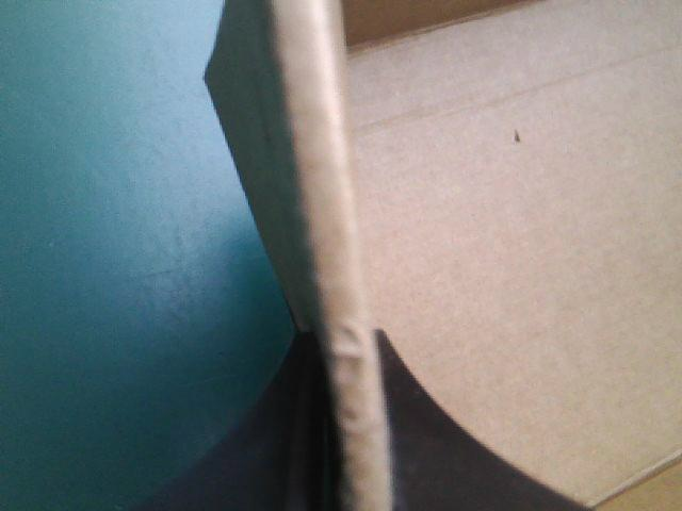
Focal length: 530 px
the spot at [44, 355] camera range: 9.3 in
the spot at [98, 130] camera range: 10.2 in
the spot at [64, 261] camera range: 9.7 in
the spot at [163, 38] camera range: 10.9 in
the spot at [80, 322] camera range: 9.6 in
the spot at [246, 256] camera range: 10.5 in
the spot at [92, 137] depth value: 10.2 in
